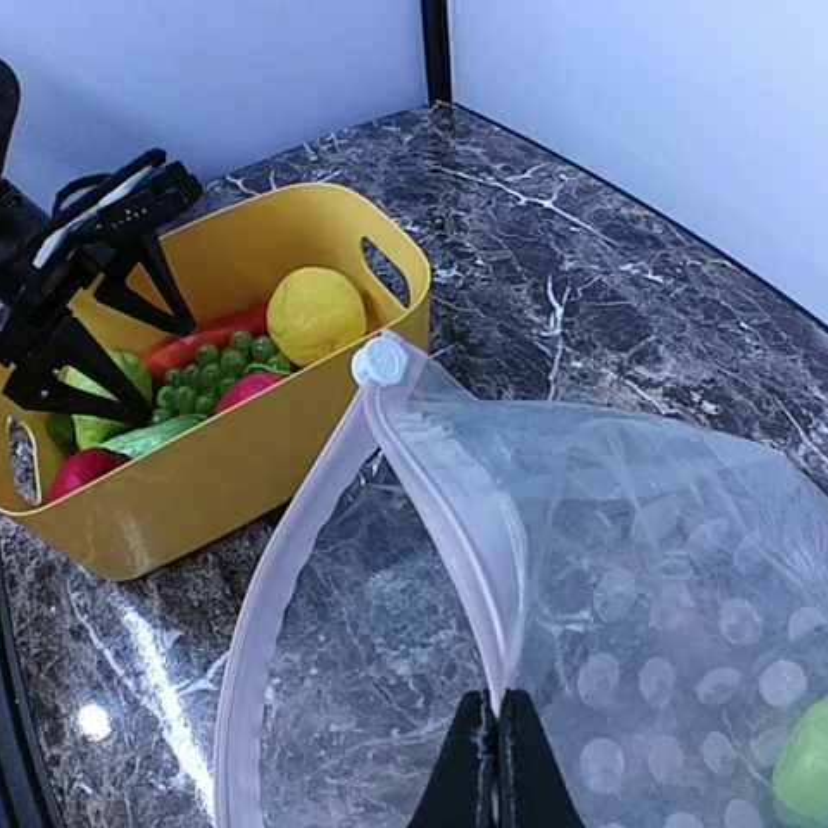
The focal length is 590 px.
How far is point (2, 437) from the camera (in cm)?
30.2
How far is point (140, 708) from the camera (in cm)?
28.6
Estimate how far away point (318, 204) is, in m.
0.428
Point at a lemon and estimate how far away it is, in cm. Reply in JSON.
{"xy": [316, 309], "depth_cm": 40.4}
